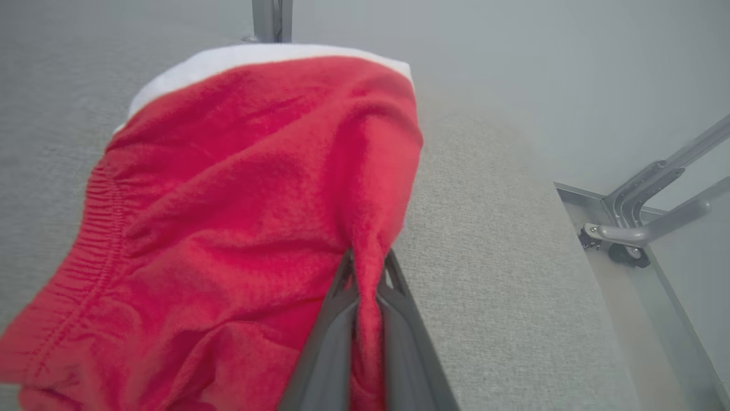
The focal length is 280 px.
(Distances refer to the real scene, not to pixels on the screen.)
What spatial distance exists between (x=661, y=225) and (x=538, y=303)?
770mm

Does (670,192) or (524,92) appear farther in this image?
(670,192)

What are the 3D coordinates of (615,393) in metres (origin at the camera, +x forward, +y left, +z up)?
(0.164, -0.153, -0.101)

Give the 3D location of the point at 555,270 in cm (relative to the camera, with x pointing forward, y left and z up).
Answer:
(21.2, -14.5, -3.3)

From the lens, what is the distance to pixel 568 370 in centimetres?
16.6

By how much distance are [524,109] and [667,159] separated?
1.399 ft

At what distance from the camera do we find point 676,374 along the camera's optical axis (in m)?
0.572

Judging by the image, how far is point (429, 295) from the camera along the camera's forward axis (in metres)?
0.167

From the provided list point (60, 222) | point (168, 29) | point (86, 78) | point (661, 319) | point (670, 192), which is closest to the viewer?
point (60, 222)

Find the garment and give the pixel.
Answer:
[240,200]

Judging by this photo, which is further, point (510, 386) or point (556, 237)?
point (556, 237)

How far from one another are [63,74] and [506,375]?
360 mm

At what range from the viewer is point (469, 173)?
0.248 meters

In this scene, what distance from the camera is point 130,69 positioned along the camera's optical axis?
0.216m

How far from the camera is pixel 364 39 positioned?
1.738 feet

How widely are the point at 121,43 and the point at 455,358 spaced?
1.181 ft

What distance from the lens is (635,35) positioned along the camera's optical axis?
0.476 meters

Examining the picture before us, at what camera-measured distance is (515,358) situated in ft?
0.526
